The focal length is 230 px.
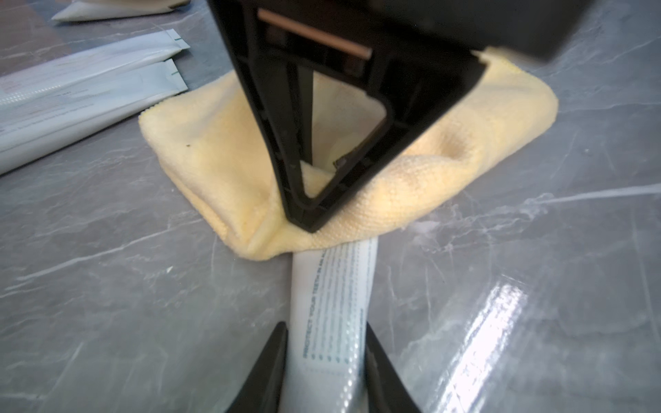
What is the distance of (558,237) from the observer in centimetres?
10.9

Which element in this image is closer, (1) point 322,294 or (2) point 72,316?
(1) point 322,294

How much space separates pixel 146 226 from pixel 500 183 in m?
0.196

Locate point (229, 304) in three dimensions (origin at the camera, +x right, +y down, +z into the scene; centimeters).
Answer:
(-4.4, 4.5, 10.9)

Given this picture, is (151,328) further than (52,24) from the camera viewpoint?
No

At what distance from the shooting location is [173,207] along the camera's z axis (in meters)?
0.135

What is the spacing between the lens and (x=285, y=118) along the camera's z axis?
77mm

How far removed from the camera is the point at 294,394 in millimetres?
76

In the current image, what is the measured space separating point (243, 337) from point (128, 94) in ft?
0.595

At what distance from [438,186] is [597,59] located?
0.177 meters

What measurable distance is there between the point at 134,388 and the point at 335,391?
89mm

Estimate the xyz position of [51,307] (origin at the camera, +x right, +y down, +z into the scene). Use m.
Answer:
(-0.136, 0.049, 0.116)

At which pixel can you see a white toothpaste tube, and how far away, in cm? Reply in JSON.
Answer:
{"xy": [332, 304], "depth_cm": 8.6}

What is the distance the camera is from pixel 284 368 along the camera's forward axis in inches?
3.26

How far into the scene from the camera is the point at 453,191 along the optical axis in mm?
96

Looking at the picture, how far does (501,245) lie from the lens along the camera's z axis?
110 mm

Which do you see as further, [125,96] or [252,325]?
[125,96]

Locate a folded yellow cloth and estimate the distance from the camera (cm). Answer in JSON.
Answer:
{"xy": [215, 143], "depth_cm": 12.5}

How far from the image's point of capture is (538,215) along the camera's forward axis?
4.50 inches
